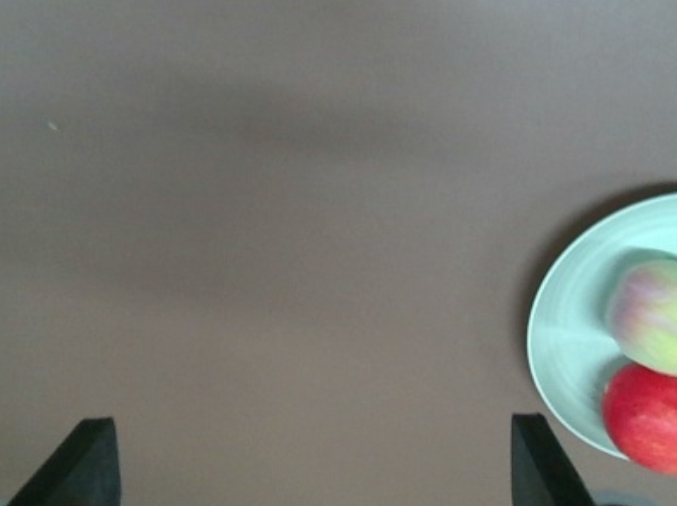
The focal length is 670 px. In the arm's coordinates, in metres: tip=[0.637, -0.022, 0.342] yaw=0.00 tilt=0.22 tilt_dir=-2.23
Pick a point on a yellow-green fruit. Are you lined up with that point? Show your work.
Yellow-green fruit: pixel (667, 310)
Going straight down, the gripper lands at: (403, 134)
Gap right in the picture ≈ 0.175 m
Gap up in the picture ≈ -0.098 m
Picture right, in the arm's axes = (cos(yaw), sin(yaw)) = (cos(0.00), sin(0.00)) = (1.000, 0.000)
Picture up, in the arm's axes = (-sin(yaw), cos(yaw)) = (0.000, 1.000)
Move = gap right × picture right + gap up × picture up = 0.175 × (1.000, 0.000) + (-0.098) × (0.000, 1.000) = (0.175, -0.098) m
Goal = tip + move = (0.637, -0.022) + (0.175, -0.098) = (0.812, -0.120) m
Length of the move = √(0.175² + (-0.098)²) = 0.201 m
Lined up (within 0.02 m)? 0.201 ≥ 0.02, so no
